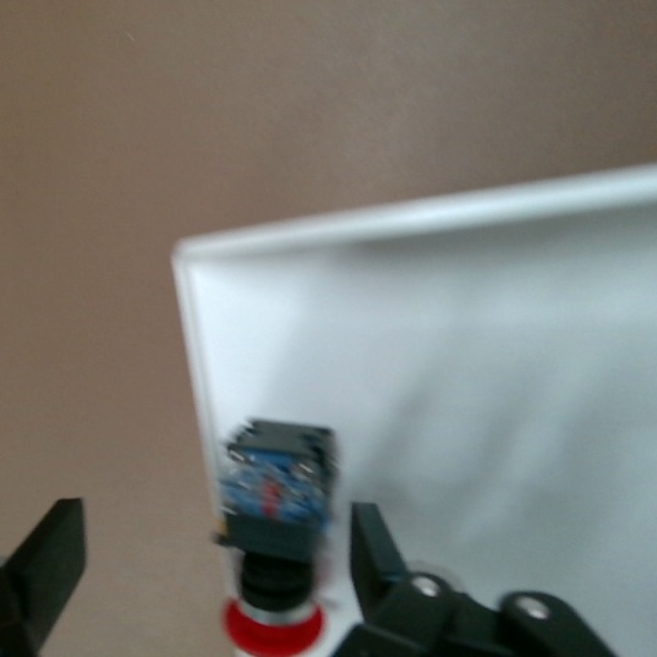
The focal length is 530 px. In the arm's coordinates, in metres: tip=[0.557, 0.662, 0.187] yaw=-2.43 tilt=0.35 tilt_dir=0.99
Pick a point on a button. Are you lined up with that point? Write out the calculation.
Button: pixel (278, 500)
Spot straight below the gripper: (246, 487)
Error right in the image ≈ 0.012 m
Error up in the image ≈ -0.003 m
Image right, in the arm's axes = (cos(yaw), sin(yaw)) = (cos(-2.43), sin(-2.43)) = (-0.757, -0.653)
Image up, in the arm's axes = (-sin(yaw), cos(yaw)) = (0.653, -0.757)
Move = error right × image right + error up × image up = 0.012 × (-0.757, -0.653) + (-0.003) × (0.653, -0.757) = (-0.011, -0.006) m
New position = tip + move = (0.557, 0.662) + (-0.011, -0.006) = (0.546, 0.656) m
Distance to move = √((-0.011)² + (-0.006)²) = 0.013 m
Lined up (within 0.02 m)? 0.013 < 0.02, so yes
